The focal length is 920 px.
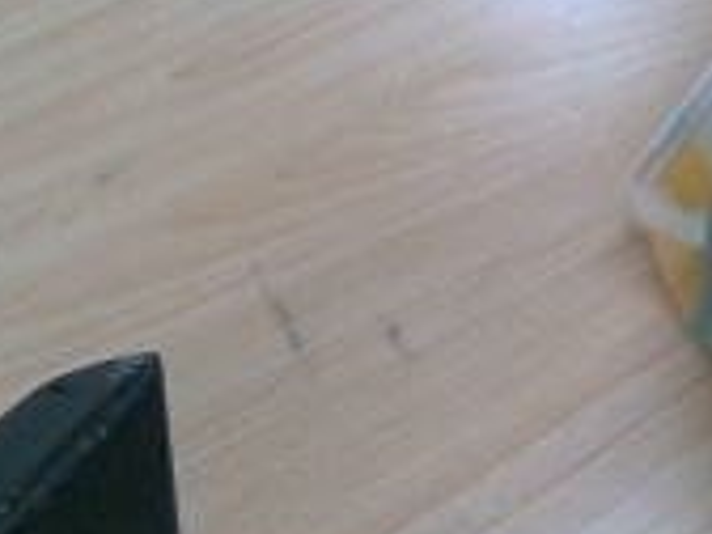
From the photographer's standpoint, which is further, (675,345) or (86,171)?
(86,171)

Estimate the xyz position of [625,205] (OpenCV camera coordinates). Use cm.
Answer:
(6.8, -1.5, 22.7)

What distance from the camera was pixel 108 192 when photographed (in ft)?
0.864

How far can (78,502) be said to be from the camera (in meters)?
0.080

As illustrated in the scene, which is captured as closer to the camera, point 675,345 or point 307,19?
point 675,345

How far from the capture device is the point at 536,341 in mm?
208

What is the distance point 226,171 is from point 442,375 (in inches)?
3.57

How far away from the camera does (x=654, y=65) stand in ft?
0.839

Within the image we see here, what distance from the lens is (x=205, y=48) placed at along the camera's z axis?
293 mm

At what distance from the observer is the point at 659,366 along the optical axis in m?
0.198

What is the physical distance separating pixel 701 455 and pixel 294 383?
0.092 metres

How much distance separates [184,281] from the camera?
0.239 m

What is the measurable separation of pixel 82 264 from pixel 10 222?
0.095 feet

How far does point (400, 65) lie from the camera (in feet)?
0.899

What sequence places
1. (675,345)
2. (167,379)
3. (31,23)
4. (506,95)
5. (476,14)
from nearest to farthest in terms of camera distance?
(675,345) → (167,379) → (506,95) → (476,14) → (31,23)

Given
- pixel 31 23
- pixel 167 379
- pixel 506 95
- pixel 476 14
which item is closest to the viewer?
pixel 167 379

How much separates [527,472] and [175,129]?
146 millimetres

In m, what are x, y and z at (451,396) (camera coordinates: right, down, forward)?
(0.022, 0.029, 0.203)

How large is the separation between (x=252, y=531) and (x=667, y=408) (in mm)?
92

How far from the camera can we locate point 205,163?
26.3cm

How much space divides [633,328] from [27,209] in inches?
6.52

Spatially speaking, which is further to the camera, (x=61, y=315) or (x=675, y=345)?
(x=61, y=315)

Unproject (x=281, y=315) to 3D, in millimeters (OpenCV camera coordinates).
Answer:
(-17, 12, 226)
